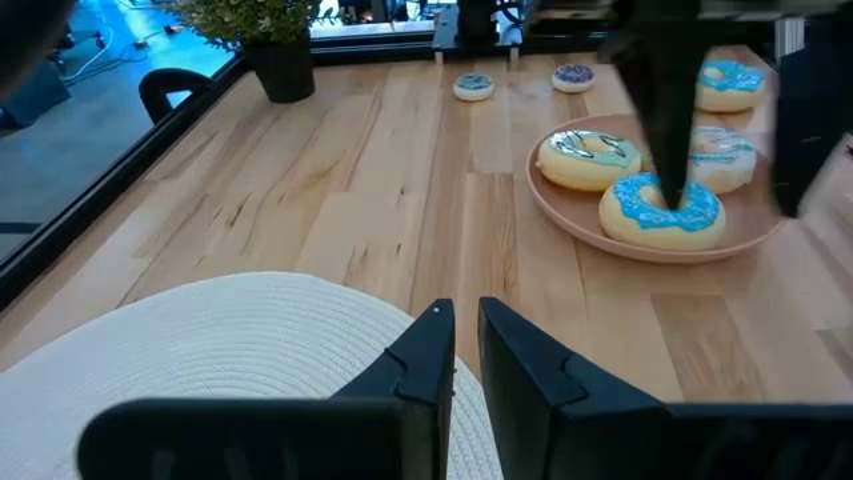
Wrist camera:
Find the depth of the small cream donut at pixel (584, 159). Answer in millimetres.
343
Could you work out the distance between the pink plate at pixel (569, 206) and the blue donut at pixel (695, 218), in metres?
0.091
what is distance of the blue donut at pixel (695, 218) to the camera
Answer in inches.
11.2
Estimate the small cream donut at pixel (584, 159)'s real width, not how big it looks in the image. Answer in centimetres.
7.9
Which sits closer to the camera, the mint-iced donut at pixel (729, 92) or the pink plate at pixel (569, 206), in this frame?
pink plate
